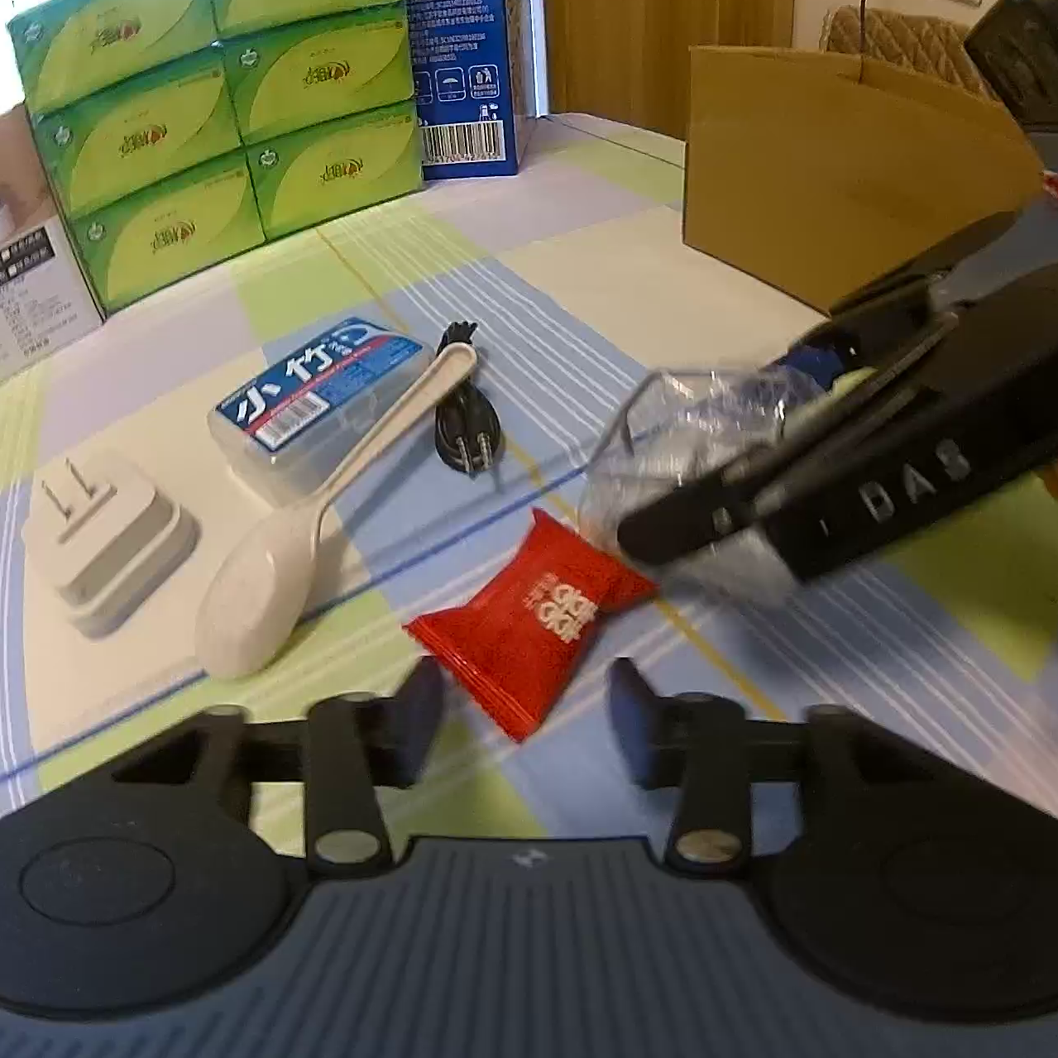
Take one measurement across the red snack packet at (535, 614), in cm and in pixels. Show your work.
True size ≈ 5.6 cm
Opposite edges: (461, 686), (602, 551)
Apparent size = √((602 - 461)² + (686 - 551)²) = 195 px
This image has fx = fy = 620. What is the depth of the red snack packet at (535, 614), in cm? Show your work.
Depth = focal length · true size / apparent size = 620 · 5.6 / 195 = 17.8 cm
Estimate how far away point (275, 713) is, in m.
0.168
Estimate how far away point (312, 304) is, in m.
0.322
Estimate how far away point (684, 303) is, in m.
0.302
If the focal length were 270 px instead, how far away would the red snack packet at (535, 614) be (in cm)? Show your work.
Depth = focal length · true size / apparent size = 270 · 5.6 / 195 = 7.8 cm
